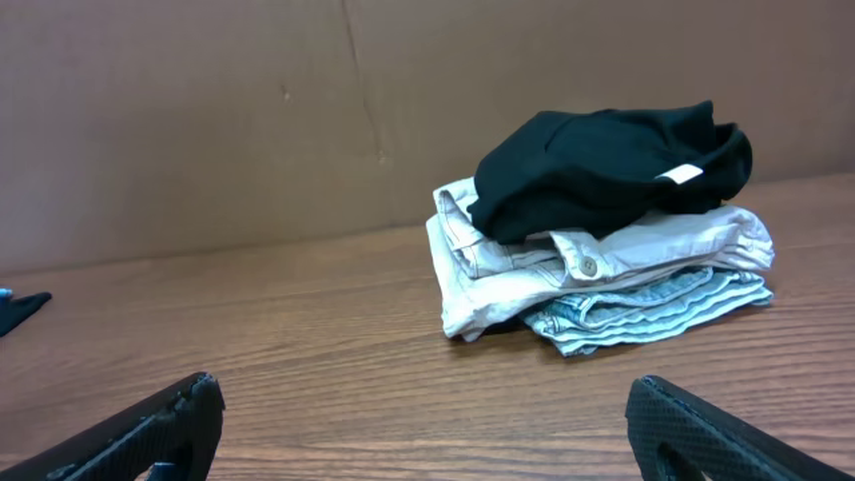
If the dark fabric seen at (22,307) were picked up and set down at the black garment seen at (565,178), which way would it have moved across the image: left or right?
Right.

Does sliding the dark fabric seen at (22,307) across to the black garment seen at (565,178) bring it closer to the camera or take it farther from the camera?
Closer.

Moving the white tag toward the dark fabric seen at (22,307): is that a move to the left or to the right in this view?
Left.

